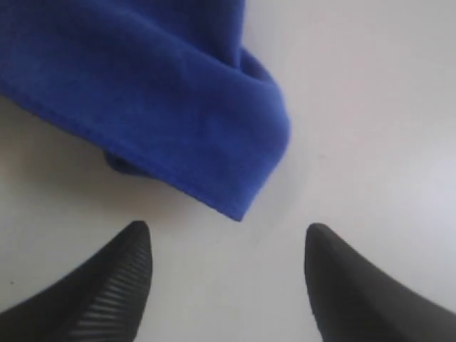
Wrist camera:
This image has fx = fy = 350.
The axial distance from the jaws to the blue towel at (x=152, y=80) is 3.4 in.
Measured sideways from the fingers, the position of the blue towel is 1.5 in to the left.
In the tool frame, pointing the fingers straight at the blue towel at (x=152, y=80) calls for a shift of 1.5 in to the left and 1.9 in up.
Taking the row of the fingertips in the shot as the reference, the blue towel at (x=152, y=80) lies above it.
